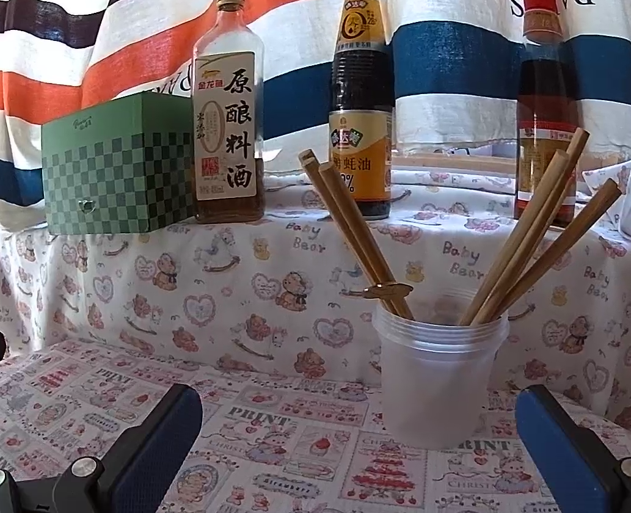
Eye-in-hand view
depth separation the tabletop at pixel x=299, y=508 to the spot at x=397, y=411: 2.3 inches
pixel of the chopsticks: x=531, y=227
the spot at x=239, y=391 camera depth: 13.0 inches
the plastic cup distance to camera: 8.7 inches
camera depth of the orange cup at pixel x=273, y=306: orange cup not visible
